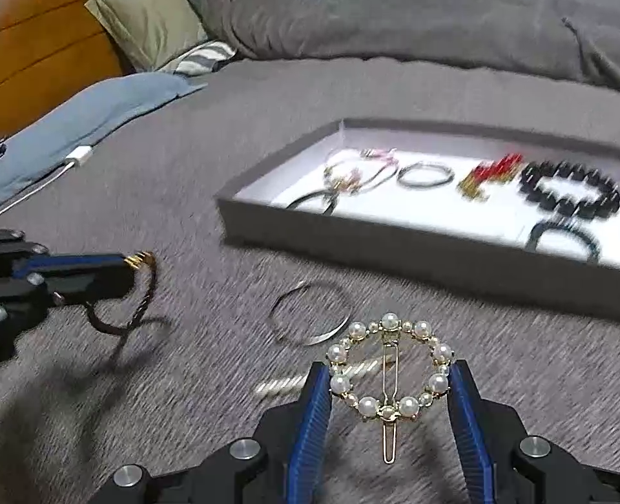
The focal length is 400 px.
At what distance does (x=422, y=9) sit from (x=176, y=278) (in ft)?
3.07

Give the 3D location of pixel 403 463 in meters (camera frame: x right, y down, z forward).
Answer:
(0.033, 0.080, 0.132)

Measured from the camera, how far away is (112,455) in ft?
0.52

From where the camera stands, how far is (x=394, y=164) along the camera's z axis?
363 millimetres

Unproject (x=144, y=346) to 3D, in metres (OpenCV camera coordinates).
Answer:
(-0.099, 0.053, 0.216)

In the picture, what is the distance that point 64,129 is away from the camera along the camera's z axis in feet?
2.30

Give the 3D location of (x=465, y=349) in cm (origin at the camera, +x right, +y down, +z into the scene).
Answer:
(7.2, 4.6, 17.2)

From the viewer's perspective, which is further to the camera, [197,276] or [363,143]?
[363,143]

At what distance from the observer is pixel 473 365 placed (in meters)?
0.16

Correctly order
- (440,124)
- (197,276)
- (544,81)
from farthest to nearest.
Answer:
1. (544,81)
2. (440,124)
3. (197,276)

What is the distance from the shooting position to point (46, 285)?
0.454 ft

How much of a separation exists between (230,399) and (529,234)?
20.7 cm

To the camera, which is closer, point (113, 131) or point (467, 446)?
point (467, 446)

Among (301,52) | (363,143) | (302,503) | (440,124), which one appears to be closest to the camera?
(302,503)

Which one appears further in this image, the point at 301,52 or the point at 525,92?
the point at 301,52

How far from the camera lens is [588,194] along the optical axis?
25.9cm

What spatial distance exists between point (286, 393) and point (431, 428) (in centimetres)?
6.5

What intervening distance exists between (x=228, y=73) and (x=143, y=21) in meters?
0.42

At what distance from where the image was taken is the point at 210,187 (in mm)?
399

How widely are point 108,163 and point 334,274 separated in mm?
506

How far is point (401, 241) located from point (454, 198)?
10.8cm

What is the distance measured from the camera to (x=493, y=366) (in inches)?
6.30

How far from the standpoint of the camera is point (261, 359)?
0.638ft
